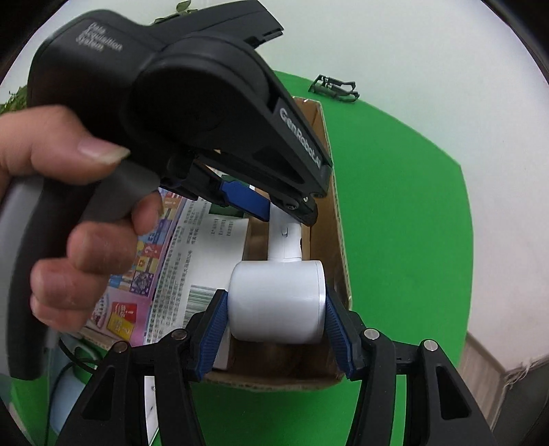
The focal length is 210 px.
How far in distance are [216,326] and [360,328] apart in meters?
0.07

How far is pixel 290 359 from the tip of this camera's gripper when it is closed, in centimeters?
5.5

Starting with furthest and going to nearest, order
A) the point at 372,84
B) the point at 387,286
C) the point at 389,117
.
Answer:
1. the point at 372,84
2. the point at 389,117
3. the point at 387,286

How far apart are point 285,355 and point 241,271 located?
0.07m

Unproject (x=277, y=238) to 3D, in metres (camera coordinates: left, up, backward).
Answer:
(-0.001, -0.002, -0.137)

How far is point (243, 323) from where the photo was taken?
0.11 metres

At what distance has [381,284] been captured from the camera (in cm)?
19.0

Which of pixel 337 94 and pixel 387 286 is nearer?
pixel 387 286

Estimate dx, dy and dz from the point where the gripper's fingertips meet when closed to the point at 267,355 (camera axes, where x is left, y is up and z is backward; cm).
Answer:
(0.7, -5.0, -0.8)

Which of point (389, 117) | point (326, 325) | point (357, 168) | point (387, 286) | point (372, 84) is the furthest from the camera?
point (372, 84)

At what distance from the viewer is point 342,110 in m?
0.43

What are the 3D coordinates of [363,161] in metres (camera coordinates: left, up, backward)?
(-0.142, 0.120, -0.306)

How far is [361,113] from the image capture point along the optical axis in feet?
1.45

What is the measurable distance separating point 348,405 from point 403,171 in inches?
14.24

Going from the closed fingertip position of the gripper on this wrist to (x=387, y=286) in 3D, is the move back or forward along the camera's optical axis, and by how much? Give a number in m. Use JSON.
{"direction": "forward", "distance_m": 0.060}

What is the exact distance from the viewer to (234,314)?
10.8 centimetres

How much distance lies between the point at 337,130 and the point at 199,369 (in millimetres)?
413

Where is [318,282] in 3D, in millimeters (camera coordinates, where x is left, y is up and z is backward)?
(-23, -25, -112)

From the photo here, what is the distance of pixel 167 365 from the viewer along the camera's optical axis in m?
0.06

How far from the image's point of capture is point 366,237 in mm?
220

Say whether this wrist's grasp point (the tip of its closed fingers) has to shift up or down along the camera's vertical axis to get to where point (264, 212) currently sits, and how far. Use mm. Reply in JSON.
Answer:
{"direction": "up", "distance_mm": 53}

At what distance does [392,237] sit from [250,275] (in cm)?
18.9

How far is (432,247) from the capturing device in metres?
0.23

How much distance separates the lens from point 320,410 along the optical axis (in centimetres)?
12.1

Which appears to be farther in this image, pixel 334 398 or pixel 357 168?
pixel 357 168

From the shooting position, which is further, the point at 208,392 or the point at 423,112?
the point at 423,112

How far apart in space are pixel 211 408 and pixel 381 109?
83.0 centimetres
